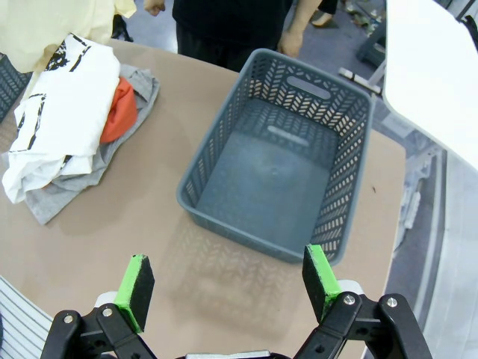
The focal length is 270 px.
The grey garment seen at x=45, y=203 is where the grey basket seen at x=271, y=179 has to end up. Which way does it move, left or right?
Left.
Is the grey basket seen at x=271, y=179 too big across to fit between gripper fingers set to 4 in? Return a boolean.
True
